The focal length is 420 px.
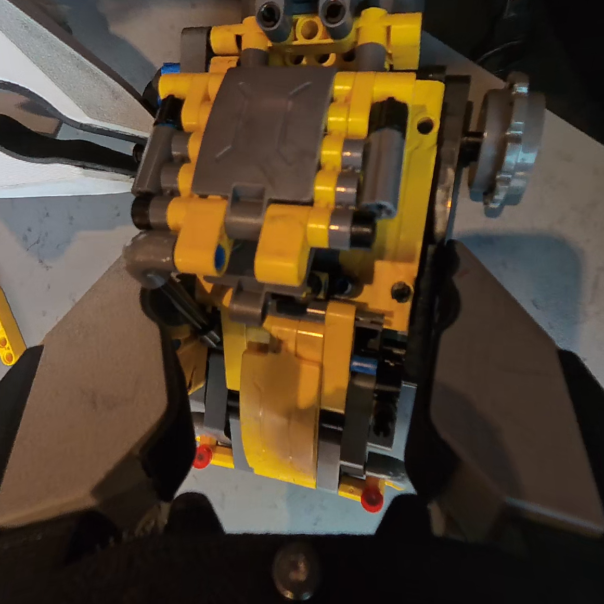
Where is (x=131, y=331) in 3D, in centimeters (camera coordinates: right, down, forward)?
(-3.7, 0.6, 9.1)

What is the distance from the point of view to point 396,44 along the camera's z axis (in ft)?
0.32

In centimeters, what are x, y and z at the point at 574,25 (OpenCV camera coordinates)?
(10.1, -10.2, 14.8)

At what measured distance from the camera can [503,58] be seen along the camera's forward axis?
0.499 feet

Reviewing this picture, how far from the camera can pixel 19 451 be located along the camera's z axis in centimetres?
6.9

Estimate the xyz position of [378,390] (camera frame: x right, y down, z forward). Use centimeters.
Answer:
(2.0, 2.3, 11.2)

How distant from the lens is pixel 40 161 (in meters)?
0.12

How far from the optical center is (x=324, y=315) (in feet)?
0.33

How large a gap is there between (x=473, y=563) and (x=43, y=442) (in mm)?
66

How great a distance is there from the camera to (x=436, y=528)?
0.08 meters

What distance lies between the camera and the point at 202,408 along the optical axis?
145 mm

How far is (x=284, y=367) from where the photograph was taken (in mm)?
111

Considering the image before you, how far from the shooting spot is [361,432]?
0.11 metres
